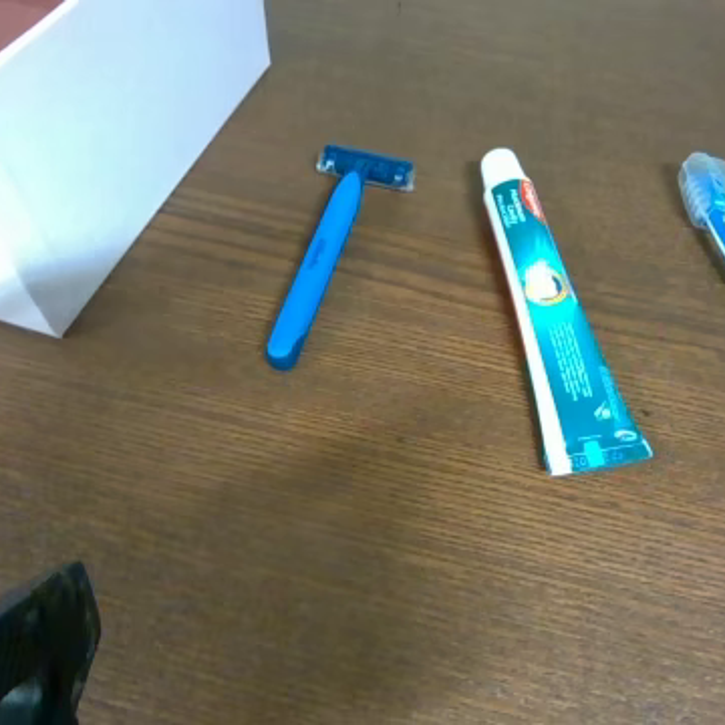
Suppose the picture is shown in a mirror. Does the toothpaste tube then appear on the left?
yes
Which side of the gripper, from the camera's view, would an incorrect description put the toothpaste tube on, left or right?
left
